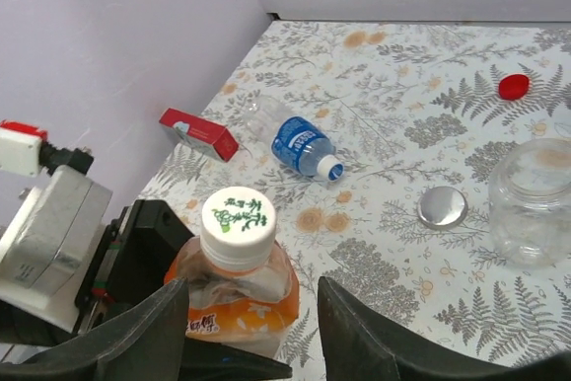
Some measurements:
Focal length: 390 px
With the blue-labelled bottle as the reference, is the white cap at (239,217) down or up on screen? Answer: down
Would the gripper be moving away from the blue-labelled bottle if it shifted to the right? Answer: no
If you had to move the silver cap at (443,205) by hand to line it up with the gripper, which sideways direction in the image would you move it? Answer: left
Locate the silver cap at (443,205) first; is the white cap at (239,217) on its left or right side in the image? Answer: left
With the blue-labelled bottle as the destination, does the white cap at (239,217) travel closer to the camera or farther from the camera? Answer: farther
Would getting the silver cap at (443,205) to the white cap at (239,217) involve moving it closer to the camera or farther from the camera? Answer: closer
